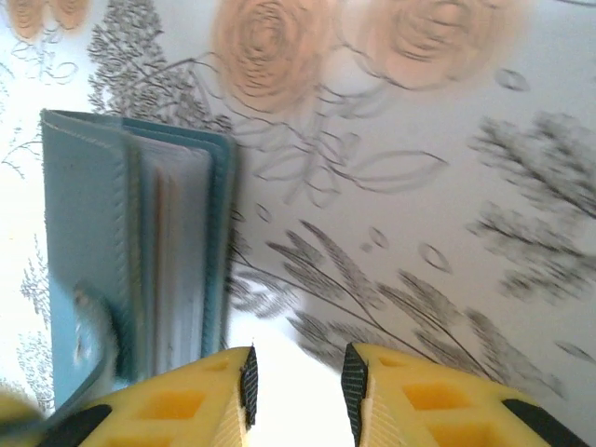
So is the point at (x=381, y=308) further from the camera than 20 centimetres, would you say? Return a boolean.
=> false
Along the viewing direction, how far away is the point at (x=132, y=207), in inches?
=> Estimated at 3.2 inches.
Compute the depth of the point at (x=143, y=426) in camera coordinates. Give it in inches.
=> About 2.3 inches from the camera.
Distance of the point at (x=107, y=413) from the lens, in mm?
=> The point at (x=107, y=413) sits about 61 millimetres away.
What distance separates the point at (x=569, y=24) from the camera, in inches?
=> Roughly 2.4 inches from the viewpoint.
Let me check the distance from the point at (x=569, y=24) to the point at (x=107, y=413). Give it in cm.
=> Around 10.1 centimetres, point to point.
